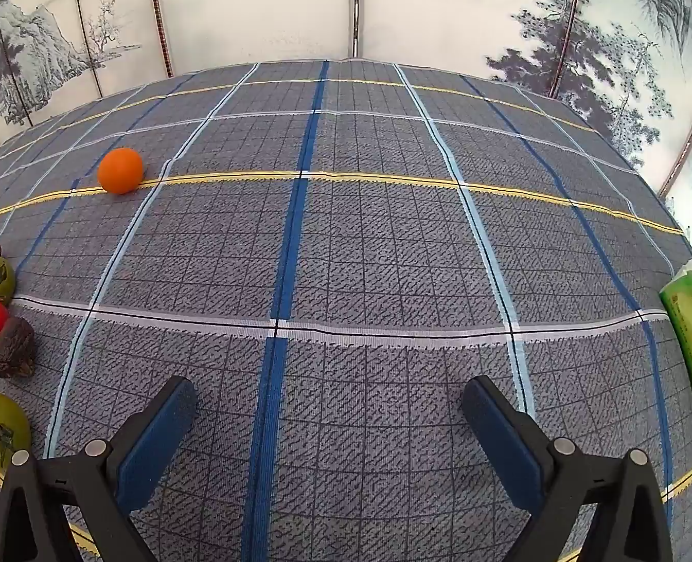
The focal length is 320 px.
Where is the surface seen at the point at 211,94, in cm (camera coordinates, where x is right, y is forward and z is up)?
(-15.4, 30.0, 22.0)

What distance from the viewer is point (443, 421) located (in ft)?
0.338

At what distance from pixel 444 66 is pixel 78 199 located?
75.1 centimetres

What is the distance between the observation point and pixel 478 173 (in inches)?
8.05

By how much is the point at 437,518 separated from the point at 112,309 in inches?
6.54

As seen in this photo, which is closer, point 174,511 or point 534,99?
point 174,511

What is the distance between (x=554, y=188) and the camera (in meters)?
0.207

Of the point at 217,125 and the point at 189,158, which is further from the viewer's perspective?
the point at 217,125

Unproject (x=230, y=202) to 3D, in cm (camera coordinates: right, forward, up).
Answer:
(-6.7, 17.2, 4.6)

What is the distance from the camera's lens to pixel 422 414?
0.105 metres

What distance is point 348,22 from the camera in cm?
55.7

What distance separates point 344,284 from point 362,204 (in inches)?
2.22

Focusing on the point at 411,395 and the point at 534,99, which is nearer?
the point at 411,395

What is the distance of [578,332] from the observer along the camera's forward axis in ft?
0.418

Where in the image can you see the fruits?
[0,427]

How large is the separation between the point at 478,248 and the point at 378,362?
8.5cm

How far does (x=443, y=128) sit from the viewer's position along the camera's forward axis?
248 millimetres

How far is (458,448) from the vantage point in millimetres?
97
